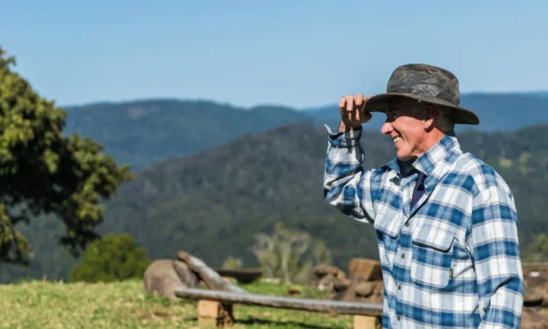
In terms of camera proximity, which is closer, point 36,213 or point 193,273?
point 193,273

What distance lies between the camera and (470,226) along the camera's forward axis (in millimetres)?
3803

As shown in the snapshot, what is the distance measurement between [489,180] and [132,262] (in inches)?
949

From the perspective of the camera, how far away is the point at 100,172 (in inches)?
1252

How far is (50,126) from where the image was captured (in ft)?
98.0

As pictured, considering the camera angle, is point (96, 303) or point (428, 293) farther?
point (96, 303)

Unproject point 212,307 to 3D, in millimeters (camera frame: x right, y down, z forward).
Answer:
(-798, 1869, 10469)

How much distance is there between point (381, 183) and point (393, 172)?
0.32ft

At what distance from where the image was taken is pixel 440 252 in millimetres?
3838

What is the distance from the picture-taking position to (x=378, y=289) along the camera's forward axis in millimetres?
13922

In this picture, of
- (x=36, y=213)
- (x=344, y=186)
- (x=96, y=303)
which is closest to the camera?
(x=344, y=186)

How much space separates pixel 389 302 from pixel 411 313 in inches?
8.2

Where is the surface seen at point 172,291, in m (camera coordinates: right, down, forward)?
(-1.64, 2.06, 12.99)

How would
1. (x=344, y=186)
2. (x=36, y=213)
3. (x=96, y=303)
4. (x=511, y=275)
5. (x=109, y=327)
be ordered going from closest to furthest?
(x=511, y=275) < (x=344, y=186) < (x=109, y=327) < (x=96, y=303) < (x=36, y=213)

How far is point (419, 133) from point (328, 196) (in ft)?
2.69

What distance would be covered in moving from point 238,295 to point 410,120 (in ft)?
21.5

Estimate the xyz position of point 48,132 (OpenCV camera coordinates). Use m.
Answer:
(-8.31, -1.17, 29.50)

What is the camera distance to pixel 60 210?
32.2 metres

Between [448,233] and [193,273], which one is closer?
[448,233]

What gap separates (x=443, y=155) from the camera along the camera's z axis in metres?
4.05

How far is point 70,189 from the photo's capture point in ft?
106

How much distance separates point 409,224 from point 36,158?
26654mm

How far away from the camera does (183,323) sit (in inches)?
423
